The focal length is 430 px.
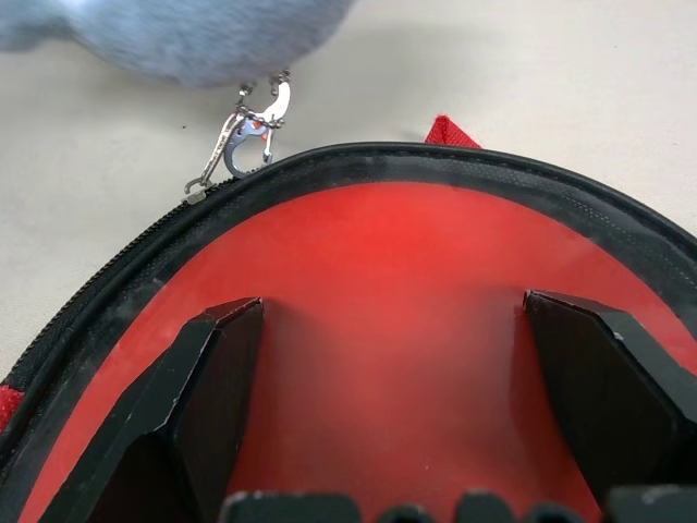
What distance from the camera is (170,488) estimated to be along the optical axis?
0.062 m

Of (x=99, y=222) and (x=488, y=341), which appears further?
(x=99, y=222)

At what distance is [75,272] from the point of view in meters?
0.129

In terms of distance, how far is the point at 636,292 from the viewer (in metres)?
0.105

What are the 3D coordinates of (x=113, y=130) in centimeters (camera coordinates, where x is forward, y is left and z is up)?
(15.7, 8.5, 4.8)

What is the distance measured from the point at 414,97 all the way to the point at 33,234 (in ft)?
0.455

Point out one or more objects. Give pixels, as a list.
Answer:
- metal clasp (247,136)

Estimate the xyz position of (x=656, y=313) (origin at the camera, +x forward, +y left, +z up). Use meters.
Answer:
(0.101, -0.074, -0.012)

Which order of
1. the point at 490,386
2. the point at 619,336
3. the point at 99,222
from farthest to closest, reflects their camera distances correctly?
the point at 99,222, the point at 490,386, the point at 619,336

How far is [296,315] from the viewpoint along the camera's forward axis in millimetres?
107

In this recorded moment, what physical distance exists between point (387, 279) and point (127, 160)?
10.3 cm

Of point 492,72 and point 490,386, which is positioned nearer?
point 490,386

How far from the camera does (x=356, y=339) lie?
10.2 centimetres

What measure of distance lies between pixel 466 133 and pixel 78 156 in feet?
0.453

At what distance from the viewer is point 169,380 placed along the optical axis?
0.065m

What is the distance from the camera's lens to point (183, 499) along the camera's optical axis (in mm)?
64

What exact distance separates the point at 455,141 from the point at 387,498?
11.3 cm

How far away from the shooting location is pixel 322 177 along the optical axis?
0.403ft
